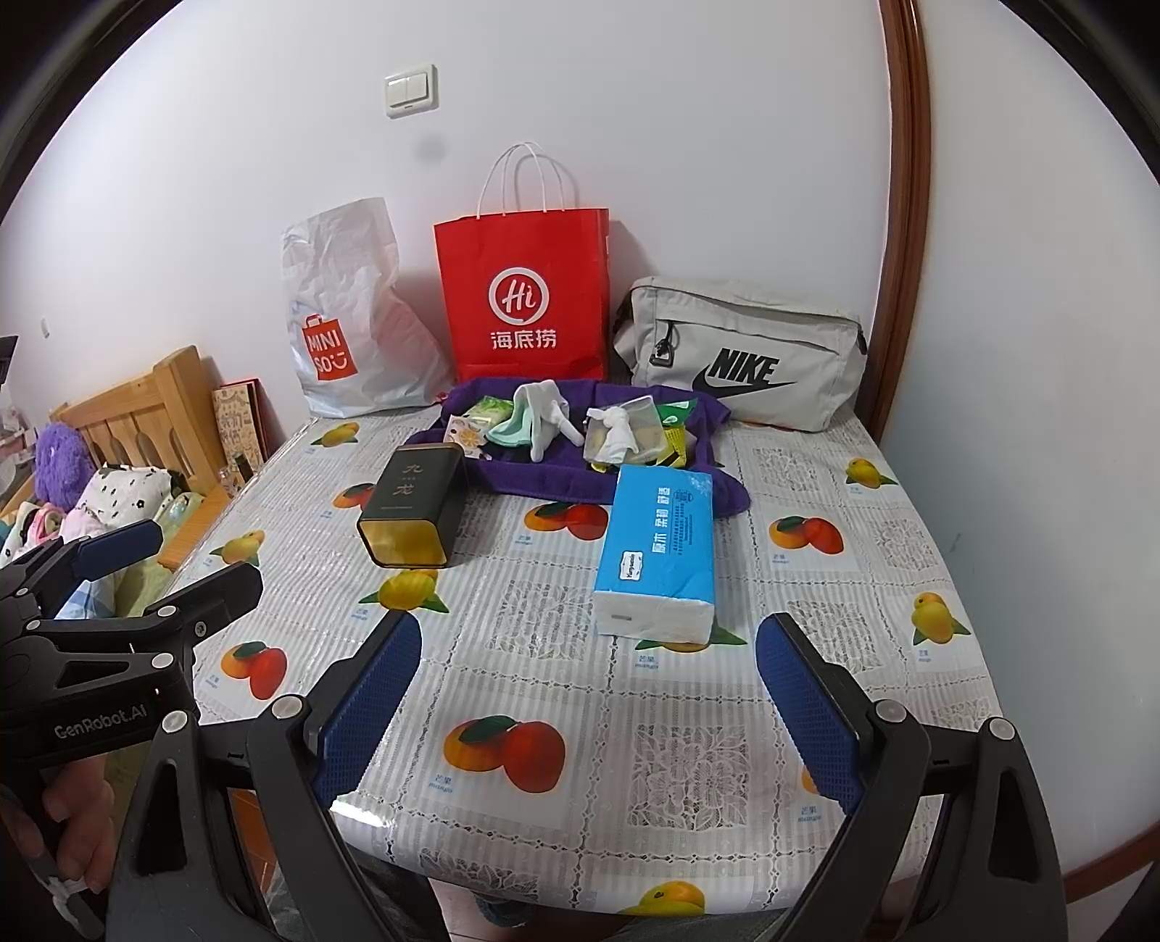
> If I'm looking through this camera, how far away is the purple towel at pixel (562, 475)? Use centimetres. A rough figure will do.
45
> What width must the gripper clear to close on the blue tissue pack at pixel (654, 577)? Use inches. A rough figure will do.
3
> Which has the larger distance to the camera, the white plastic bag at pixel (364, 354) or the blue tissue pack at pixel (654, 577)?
white plastic bag
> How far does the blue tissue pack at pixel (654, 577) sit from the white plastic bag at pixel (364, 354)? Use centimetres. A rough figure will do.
50
